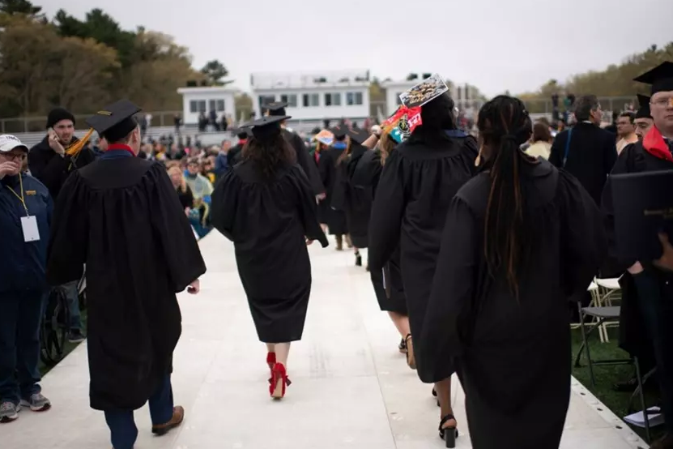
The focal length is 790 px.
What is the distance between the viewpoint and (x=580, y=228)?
330cm

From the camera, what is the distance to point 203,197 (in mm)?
15917

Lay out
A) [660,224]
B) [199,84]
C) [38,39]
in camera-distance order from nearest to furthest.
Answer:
[660,224] < [38,39] < [199,84]

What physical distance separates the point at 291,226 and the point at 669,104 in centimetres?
298

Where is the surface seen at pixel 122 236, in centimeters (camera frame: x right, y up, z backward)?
(-130, -7, -480)

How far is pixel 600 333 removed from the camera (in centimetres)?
731

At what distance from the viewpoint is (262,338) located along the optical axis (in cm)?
620

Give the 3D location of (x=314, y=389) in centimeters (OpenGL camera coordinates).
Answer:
(-17, -131, -625)

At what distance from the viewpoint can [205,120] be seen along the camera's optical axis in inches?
2258

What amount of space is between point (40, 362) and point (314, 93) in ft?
206

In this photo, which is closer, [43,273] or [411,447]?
[411,447]

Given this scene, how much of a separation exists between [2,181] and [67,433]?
73.8 inches

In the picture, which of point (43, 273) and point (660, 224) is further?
point (43, 273)

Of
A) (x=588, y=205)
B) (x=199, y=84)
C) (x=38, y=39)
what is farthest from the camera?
(x=199, y=84)

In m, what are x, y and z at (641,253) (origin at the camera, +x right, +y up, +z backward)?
(1.10, -0.10, -2.81)

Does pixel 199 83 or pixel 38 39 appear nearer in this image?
pixel 38 39

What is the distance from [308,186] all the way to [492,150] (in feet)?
10.1

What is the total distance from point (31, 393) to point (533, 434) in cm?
419

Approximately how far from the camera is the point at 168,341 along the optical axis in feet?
16.3

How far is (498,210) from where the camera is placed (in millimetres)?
3146

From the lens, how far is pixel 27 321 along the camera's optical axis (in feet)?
19.4

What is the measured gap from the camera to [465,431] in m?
5.17

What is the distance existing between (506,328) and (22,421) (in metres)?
4.04
